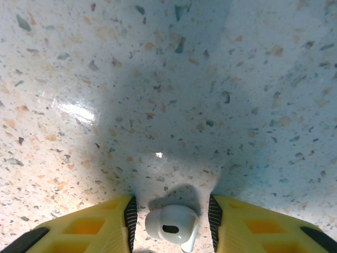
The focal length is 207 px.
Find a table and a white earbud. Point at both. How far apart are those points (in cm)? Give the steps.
Table: at (158, 79), depth ≈ 6.5 cm
White earbud: at (171, 226), depth ≈ 8.3 cm
Offset across the image ≈ 5.5 cm
Depth offset = 8.3 - 6.5 = 1.8 cm
Straight-line distance = √(offset across the image² + depth offset²) = √(5.5² + 1.8²) = 5.8 cm
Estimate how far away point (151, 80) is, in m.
0.07
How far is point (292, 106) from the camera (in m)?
0.07
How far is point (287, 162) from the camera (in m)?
0.08
